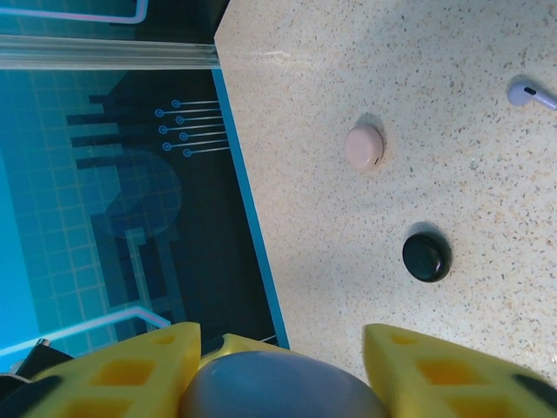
[request] What move, in cm along the camera axes (x forward, y left, z up), would bring the gripper's fingertips exactly to the earbud?
[reply] 13.5, -16.7, 11.5
